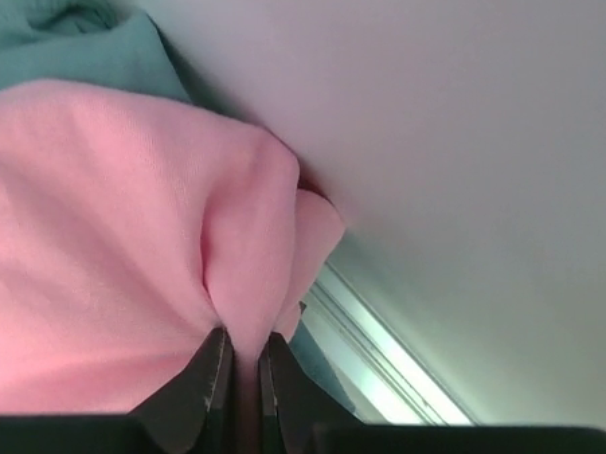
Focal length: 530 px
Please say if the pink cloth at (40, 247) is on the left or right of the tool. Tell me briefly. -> Left, that's it.
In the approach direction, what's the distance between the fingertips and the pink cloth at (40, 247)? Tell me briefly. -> Roughly 0.018 meters ahead of the tips.
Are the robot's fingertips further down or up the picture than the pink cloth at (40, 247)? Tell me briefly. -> The robot's fingertips are further down in the picture.
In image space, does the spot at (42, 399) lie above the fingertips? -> No.
